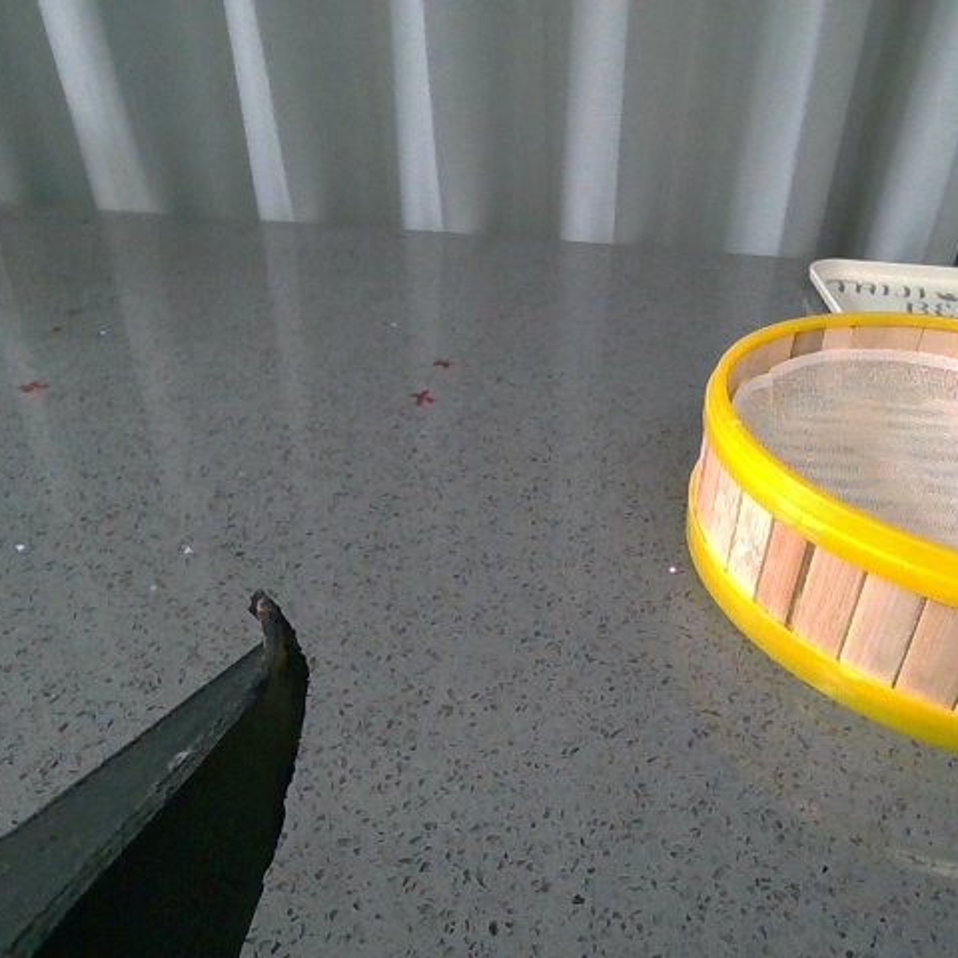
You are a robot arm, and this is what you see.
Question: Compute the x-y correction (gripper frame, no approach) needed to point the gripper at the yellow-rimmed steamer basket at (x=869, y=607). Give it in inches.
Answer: Move 3 in to the right and 3 in down.

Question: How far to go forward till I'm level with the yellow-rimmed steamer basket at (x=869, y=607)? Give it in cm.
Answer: Roughly 11 cm.

